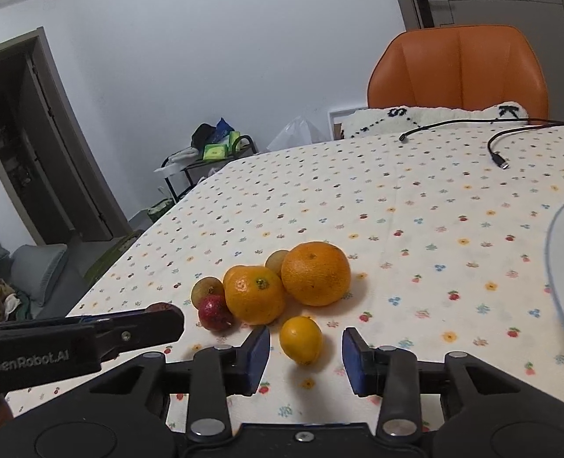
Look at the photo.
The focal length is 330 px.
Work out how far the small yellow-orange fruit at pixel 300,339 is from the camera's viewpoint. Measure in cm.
16.3 centimetres
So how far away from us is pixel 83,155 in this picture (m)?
2.270 metres
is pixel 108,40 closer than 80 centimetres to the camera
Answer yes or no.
no
